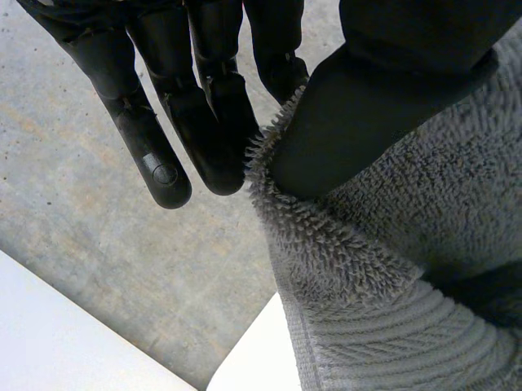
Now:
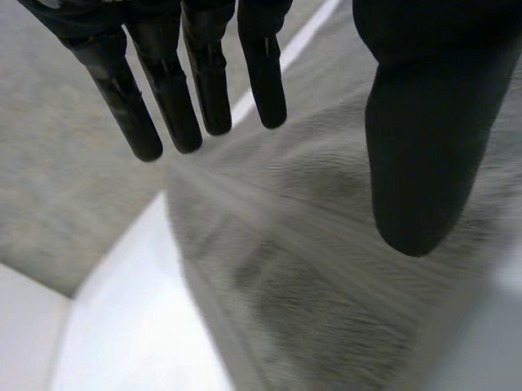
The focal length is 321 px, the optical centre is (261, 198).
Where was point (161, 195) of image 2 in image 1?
[279, 295]
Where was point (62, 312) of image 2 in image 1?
out of view
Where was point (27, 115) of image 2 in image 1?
[172, 232]
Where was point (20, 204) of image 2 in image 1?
[165, 305]
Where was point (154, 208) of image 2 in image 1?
[273, 310]
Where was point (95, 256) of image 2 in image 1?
[222, 351]
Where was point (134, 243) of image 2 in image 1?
[257, 349]
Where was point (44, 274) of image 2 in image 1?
[181, 367]
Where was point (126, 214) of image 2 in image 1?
[248, 312]
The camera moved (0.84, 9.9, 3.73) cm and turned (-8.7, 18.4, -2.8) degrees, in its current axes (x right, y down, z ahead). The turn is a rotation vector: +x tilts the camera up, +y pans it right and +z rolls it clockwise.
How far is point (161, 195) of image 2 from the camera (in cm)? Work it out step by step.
In image 1: (279, 295)
Lens distortion: small
Without the rotation = (279, 295) rotated by (8.7, -18.4, 2.8) degrees = (171, 244)
Disparity in y = 244 − 195 = 49 px
Pixels from centre = 244 − 198 = 46 px
Depth = (focal length × move down − pixels from centre × move ahead) ÷ disparity = (321 × 9.9 − 46 × 3.73) ÷ 49 = (3177.9 − 171.58) ÷ 49 = 3006.32 ÷ 49 = 61.4 cm
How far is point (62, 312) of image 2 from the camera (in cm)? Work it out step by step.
In image 1: out of view, so can't triangulate
Estimated depth ≈ 52.5 cm
